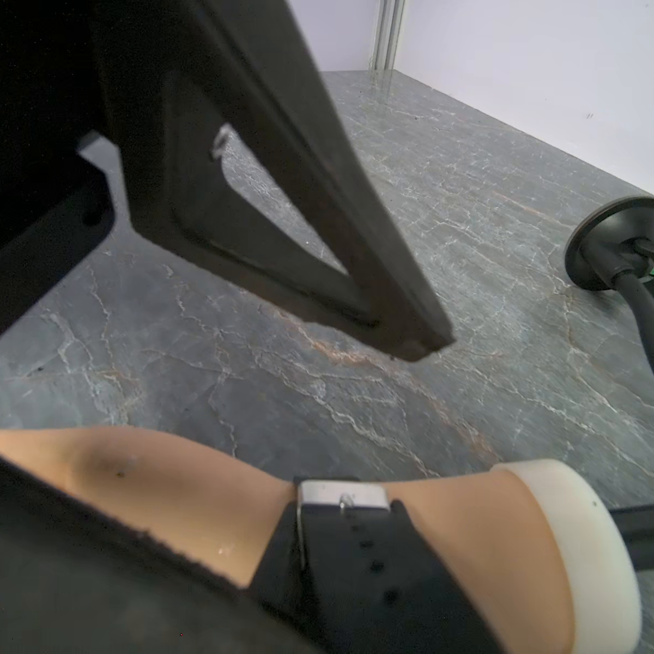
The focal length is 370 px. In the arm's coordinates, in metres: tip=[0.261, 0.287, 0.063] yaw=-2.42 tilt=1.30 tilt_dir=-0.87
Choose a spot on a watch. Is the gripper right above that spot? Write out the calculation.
Watch: at (357, 559)
Going straight down, the gripper lands at: (326, 584)
Gap right in the image ≈ 0.000 m
Gap up in the image ≈ -0.016 m, after correcting for the viewing angle (in raw pixels, the point is above the landing spot)
Image right, in the arm's axes = (cos(yaw), sin(yaw)) = (cos(-2.42), sin(-2.42)) = (-0.751, -0.661)
Image up, in the arm's axes = (-sin(yaw), cos(yaw)) = (0.661, -0.751)
Move = gap right · image right + gap up · image up = 0.000 · (-0.751, -0.661) + (-0.016) · (0.661, -0.751) = (-0.011, 0.012) m
Goal = tip + move = (0.261, 0.287) + (-0.011, 0.012) = (0.250, 0.299) m
Distance to move = √((-0.011)² + 0.012²) = 0.016 m
Lined up (within 0.02 m)? 0.016 < 0.02, so yes
